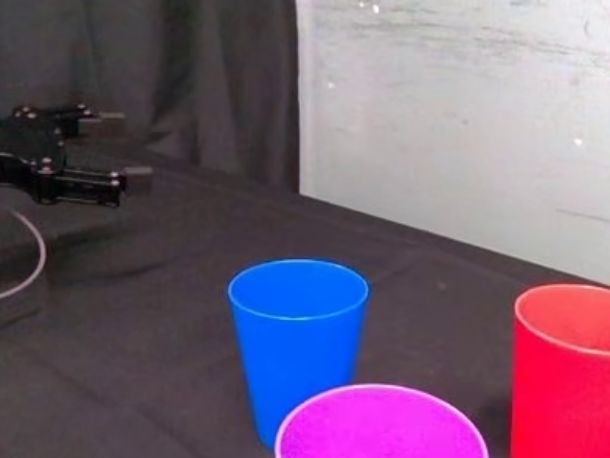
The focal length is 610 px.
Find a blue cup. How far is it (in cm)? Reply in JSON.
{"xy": [303, 300], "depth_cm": 31.5}
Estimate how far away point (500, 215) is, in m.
0.84
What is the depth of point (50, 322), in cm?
41.4
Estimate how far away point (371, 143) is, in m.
0.94
